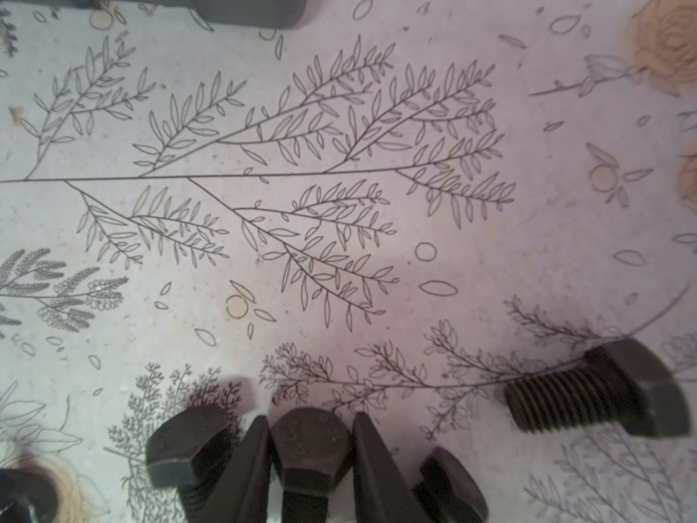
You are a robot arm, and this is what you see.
Pixel [33, 37] — depth? Report lengths in m.
0.090 meters
What's the depth of pixel [65, 139] in this frame? Report lengths in m.
0.092 meters
At what distance from the camera does pixel [41, 513] appear? Report lengths in m.
0.091 meters
